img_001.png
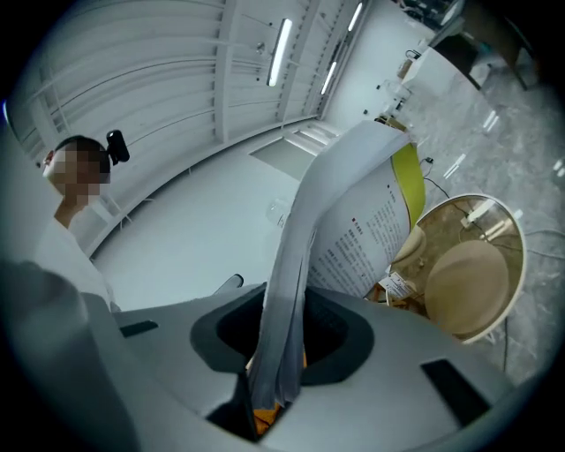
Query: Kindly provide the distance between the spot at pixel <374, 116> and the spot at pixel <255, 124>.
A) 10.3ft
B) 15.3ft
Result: B) 15.3ft
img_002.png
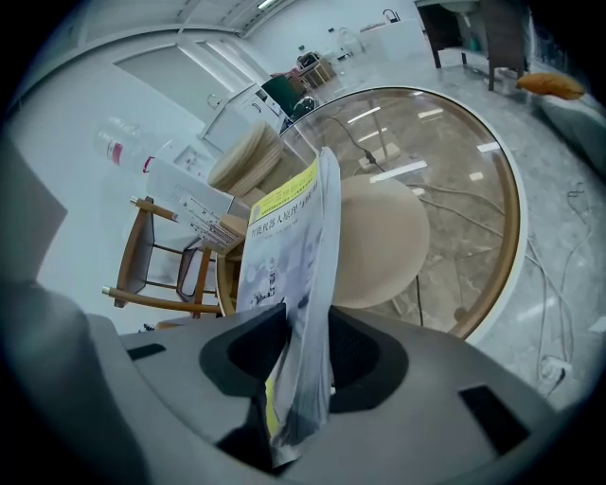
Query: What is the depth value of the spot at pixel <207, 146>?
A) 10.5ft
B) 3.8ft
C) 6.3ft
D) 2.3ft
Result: B) 3.8ft
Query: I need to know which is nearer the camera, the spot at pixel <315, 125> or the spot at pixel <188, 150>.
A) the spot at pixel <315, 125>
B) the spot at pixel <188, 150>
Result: A) the spot at pixel <315, 125>
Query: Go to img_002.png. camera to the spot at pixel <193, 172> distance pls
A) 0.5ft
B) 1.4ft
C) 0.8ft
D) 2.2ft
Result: D) 2.2ft
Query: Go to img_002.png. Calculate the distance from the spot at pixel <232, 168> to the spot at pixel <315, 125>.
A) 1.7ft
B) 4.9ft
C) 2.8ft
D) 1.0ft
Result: D) 1.0ft
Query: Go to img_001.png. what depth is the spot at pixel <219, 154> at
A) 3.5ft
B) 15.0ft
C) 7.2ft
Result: C) 7.2ft
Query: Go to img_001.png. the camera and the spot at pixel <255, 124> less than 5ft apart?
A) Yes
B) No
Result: B) No
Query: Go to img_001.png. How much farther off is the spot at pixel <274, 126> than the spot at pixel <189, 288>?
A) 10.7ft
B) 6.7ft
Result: B) 6.7ft
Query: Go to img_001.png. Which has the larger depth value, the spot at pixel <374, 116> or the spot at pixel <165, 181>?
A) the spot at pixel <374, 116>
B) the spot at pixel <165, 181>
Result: A) the spot at pixel <374, 116>
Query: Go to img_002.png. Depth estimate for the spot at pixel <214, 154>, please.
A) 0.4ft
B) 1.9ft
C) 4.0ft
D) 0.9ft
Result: C) 4.0ft
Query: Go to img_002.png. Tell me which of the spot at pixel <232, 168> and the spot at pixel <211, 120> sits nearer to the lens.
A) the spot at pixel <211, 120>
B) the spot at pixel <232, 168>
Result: B) the spot at pixel <232, 168>
